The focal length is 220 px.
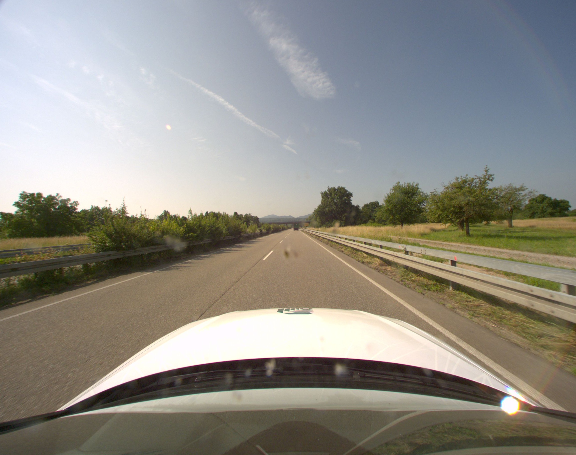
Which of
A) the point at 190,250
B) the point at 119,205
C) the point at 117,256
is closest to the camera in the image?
the point at 117,256

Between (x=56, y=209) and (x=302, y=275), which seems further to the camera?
(x=56, y=209)

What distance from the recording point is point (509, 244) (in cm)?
1244

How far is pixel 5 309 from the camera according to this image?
4.62 meters

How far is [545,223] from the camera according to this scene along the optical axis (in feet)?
115

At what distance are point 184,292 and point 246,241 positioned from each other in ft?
67.8

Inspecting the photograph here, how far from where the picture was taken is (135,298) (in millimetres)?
4862

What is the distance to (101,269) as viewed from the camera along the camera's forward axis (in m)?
7.92

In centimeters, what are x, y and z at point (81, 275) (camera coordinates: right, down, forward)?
(-691, 159, 706)

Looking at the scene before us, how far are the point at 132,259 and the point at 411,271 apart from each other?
420 inches

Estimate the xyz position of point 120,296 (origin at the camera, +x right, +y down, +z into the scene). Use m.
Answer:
(-4.05, 1.63, 5.09)

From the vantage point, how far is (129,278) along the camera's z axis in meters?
7.02

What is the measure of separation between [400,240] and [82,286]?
17.5 metres

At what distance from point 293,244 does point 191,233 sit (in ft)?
28.4

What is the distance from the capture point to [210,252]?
14.7 meters

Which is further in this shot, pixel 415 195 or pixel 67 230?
pixel 67 230

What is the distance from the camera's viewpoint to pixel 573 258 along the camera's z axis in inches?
342

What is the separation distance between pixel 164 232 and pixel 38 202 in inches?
1897

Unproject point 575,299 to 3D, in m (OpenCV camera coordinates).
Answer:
(3.17, 0.81, 2.41)

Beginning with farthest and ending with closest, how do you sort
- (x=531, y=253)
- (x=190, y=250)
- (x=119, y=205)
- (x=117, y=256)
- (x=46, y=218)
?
(x=46, y=218) → (x=190, y=250) → (x=531, y=253) → (x=119, y=205) → (x=117, y=256)

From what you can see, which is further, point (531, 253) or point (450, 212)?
point (450, 212)

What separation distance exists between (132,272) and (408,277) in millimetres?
9750

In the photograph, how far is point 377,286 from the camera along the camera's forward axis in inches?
217
